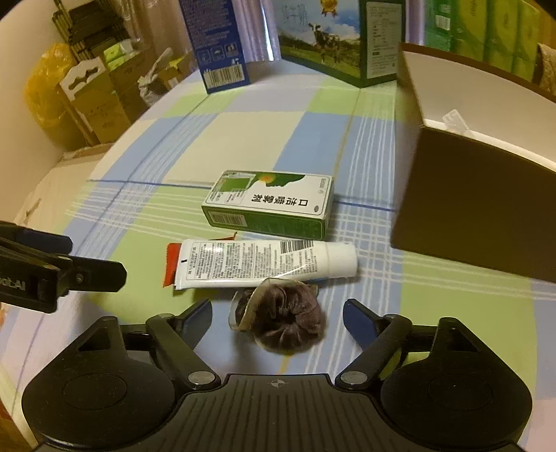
Could you work out the distance between the point at (x=456, y=309) and the point at (x=73, y=266) (cm)? Just the number.
25.7

Check which of the point at (x=456, y=309) and the point at (x=272, y=78) is farther from the camera.
point at (x=272, y=78)

Between the point at (x=372, y=279) and the point at (x=344, y=82), how far is it (cm)? Just the number.
38.6

